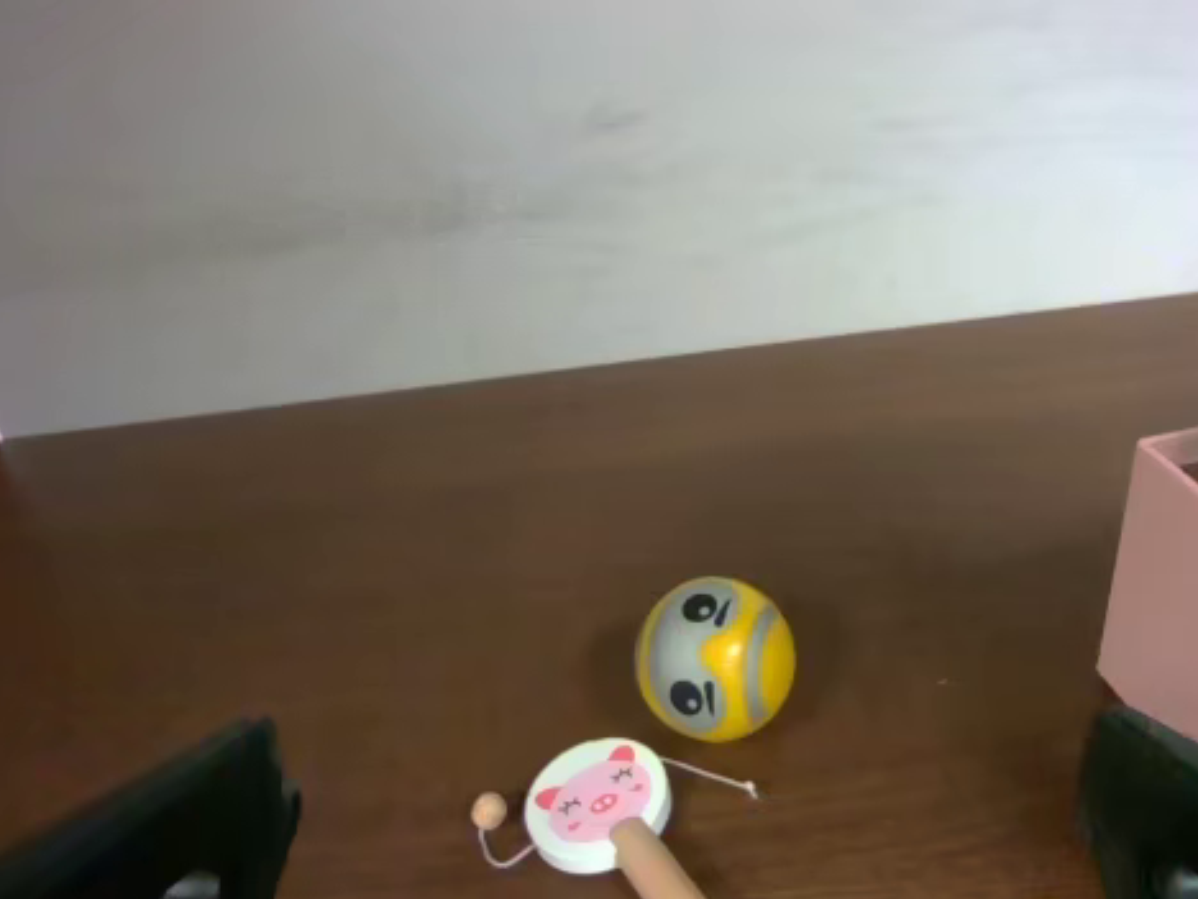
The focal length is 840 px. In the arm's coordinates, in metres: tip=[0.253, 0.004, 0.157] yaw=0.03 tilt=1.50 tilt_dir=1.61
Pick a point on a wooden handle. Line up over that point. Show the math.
Wooden handle: at (648, 874)
Spot straight below the gripper: below the image
Offset right in the image ≈ -0.032 m
Offset up in the image ≈ 0.091 m
Image right, in the arm's axes = (cos(yaw), sin(yaw)) = (cos(0.03), sin(0.03)) = (1.000, 0.030)
Image up, in the arm's axes = (-sin(yaw), cos(yaw)) = (-0.030, 1.000)
Move = offset right · image right + offset up · image up = -0.032 · (1.000, 0.030) + 0.091 · (-0.030, 1.000) = (-0.035, 0.090) m
Goal = tip + move = (0.253, 0.004) + (-0.035, 0.090) = (0.218, 0.094) m
Distance to move = √((-0.035)² + 0.090²) = 0.097 m
Lined up before the move (within 0.02 m)? 0.097 ≥ 0.02, so no
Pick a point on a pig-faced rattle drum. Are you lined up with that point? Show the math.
Pig-faced rattle drum: at (597, 802)
Spot straight below the gripper: below the image
Offset right in the image ≈ -0.051 m
Offset up in the image ≈ 0.120 m
Image right, in the arm's axes = (cos(yaw), sin(yaw)) = (cos(0.03), sin(0.03)) = (1.000, 0.030)
Image up, in the arm's axes = (-sin(yaw), cos(yaw)) = (-0.030, 1.000)
Move = offset right · image right + offset up · image up = -0.051 · (1.000, 0.030) + 0.120 · (-0.030, 1.000) = (-0.055, 0.118) m
Goal = tip + move = (0.253, 0.004) + (-0.055, 0.118) = (0.198, 0.122) m
Distance to move = √((-0.055)² + 0.118²) = 0.130 m
Lined up (within 0.02 m)? 0.130 ≥ 0.02, so no
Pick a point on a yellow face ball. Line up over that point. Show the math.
Yellow face ball: at (718, 639)
Spot straight below the gripper: below the image
Offset right in the image ≈ -0.006 m
Offset up in the image ≈ 0.148 m
Image right, in the arm's axes = (cos(yaw), sin(yaw)) = (cos(0.03), sin(0.03)) = (1.000, 0.030)
Image up, in the arm's axes = (-sin(yaw), cos(yaw)) = (-0.030, 1.000)
Move = offset right · image right + offset up · image up = -0.006 · (1.000, 0.030) + 0.148 · (-0.030, 1.000) = (-0.010, 0.148) m
Goal = tip + move = (0.253, 0.004) + (-0.010, 0.148) = (0.243, 0.152) m
Distance to move = √((-0.010)² + 0.148²) = 0.148 m
Lined up before the move (within 0.02 m)? 0.148 ≥ 0.02, so no
